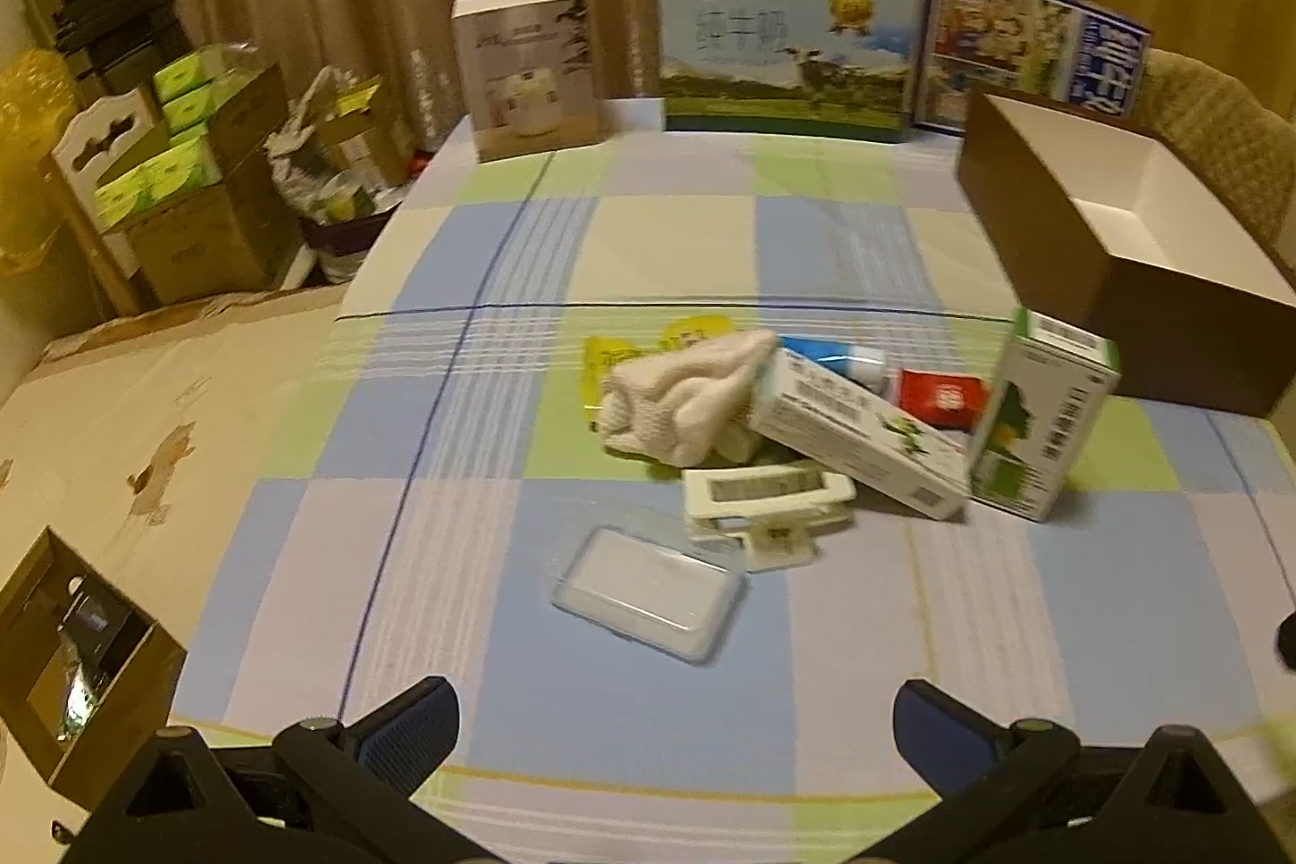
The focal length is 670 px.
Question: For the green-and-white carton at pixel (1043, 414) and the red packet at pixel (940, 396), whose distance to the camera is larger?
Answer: The red packet.

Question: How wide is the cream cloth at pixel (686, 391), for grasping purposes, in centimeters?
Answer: Approximately 6.0 centimeters.

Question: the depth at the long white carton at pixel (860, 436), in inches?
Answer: Approximately 12.7 inches.

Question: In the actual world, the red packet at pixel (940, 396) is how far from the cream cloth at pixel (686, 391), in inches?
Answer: Approximately 6.7 inches.

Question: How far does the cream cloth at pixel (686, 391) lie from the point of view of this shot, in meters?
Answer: Approximately 0.338 meters.

